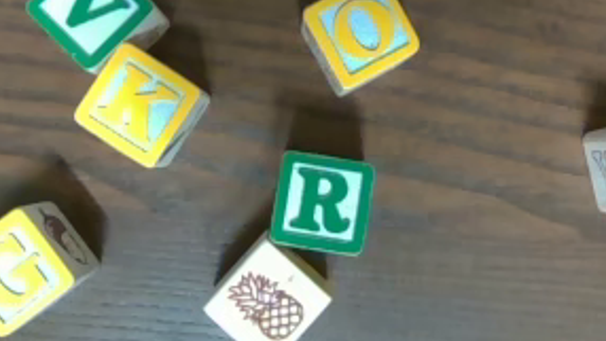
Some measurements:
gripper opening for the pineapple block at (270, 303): 3.3 cm
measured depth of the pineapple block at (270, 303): 21.8 cm
